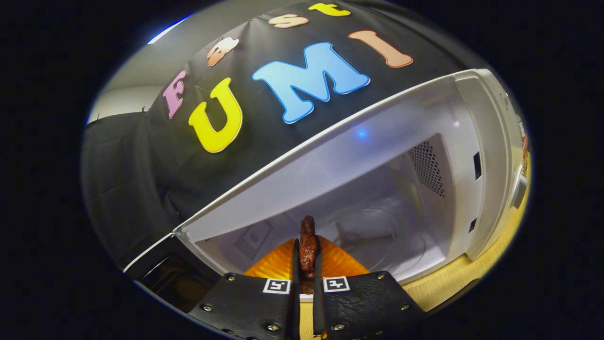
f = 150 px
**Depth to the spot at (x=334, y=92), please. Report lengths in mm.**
~420 millimeters.

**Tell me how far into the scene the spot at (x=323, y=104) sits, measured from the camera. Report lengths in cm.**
~43.8 centimeters.

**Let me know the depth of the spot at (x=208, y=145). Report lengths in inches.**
~21.9 inches.

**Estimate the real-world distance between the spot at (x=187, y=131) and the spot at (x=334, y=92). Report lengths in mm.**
~692 millimeters.

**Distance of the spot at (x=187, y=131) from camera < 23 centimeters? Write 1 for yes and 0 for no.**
0

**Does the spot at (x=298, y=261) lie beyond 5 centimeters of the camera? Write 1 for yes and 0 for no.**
1

